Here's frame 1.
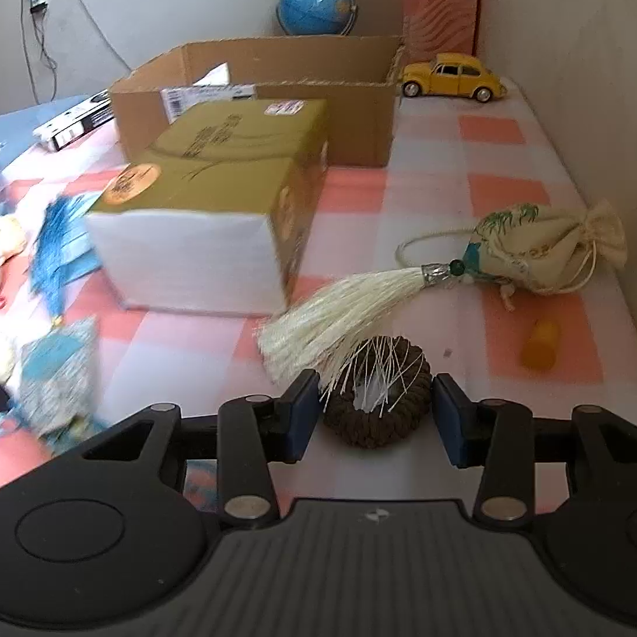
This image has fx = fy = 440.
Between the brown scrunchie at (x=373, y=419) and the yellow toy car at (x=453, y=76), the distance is 37.0 cm.
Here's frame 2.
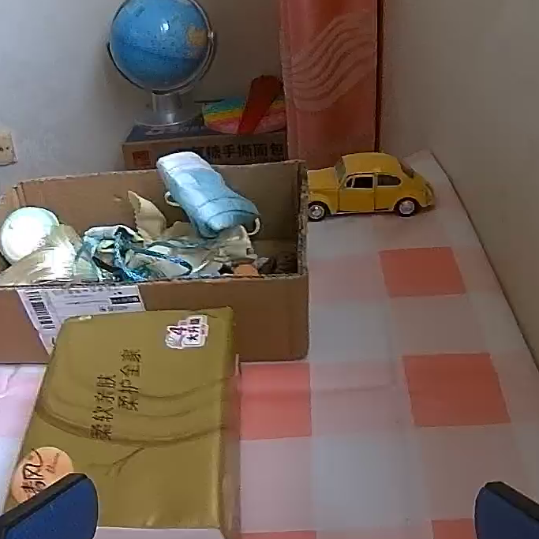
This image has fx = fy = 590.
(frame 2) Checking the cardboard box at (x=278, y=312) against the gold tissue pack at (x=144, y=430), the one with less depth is the gold tissue pack.
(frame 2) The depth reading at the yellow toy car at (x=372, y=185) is 45.6 cm.
